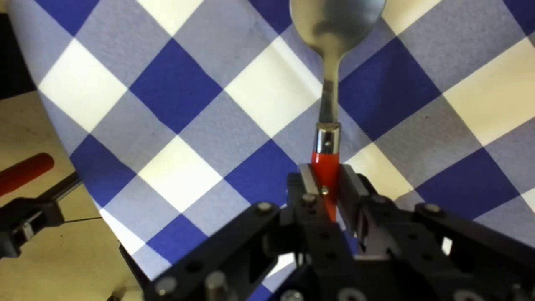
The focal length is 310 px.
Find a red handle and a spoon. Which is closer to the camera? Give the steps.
Red handle: at (17, 174), depth ~ 33.0 cm
Spoon: at (333, 22), depth ~ 14.2 cm
Depths: 14.2 < 33.0
Answer: spoon
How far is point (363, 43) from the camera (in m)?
0.17
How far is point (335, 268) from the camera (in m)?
0.08
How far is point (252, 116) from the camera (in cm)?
18.9
